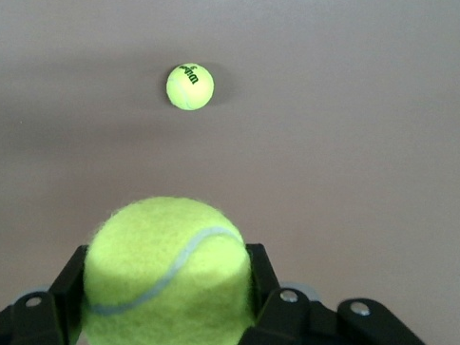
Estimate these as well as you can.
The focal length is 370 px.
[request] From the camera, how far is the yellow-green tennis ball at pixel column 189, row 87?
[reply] 50.8 centimeters
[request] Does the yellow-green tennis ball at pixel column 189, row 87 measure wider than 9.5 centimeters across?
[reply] no
